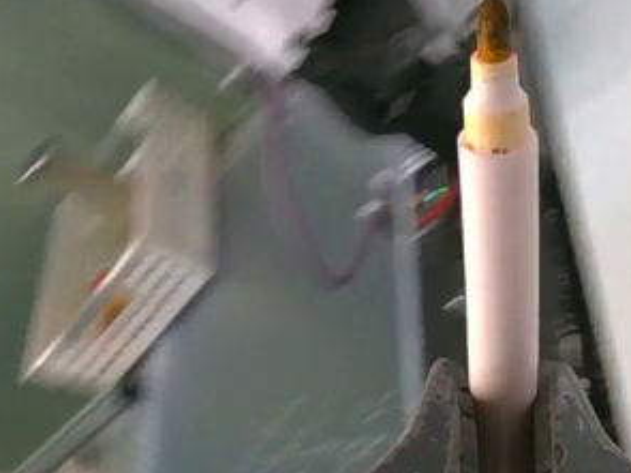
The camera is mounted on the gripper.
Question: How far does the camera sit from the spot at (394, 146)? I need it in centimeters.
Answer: 74.6

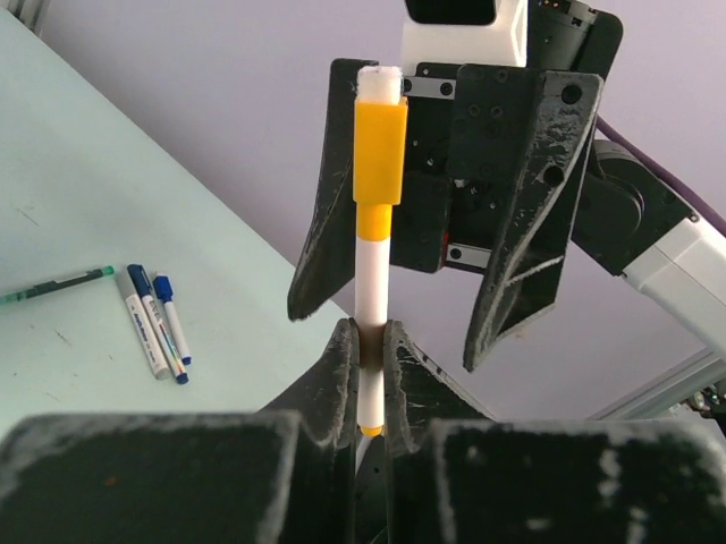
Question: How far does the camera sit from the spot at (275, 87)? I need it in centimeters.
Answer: 67.0

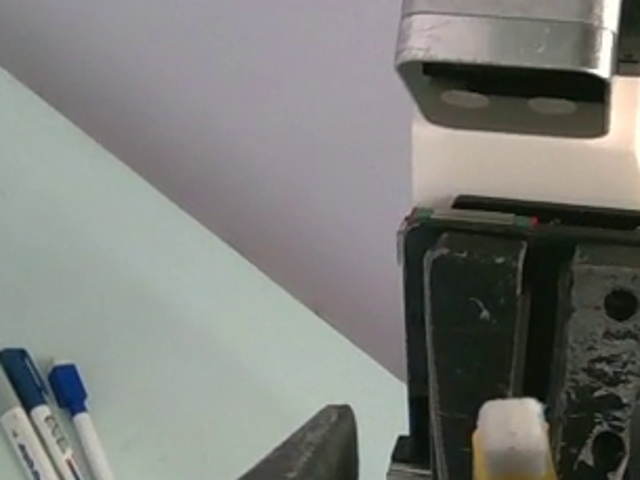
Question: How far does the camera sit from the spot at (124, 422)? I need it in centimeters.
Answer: 56.2

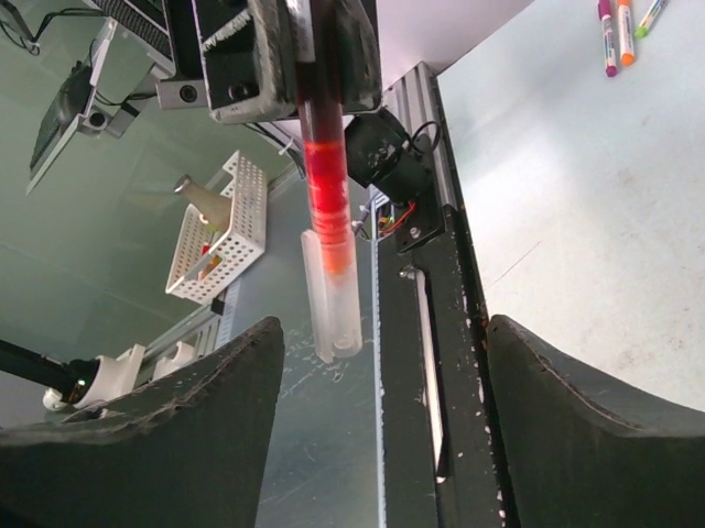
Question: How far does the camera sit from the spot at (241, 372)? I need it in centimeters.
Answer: 10.8

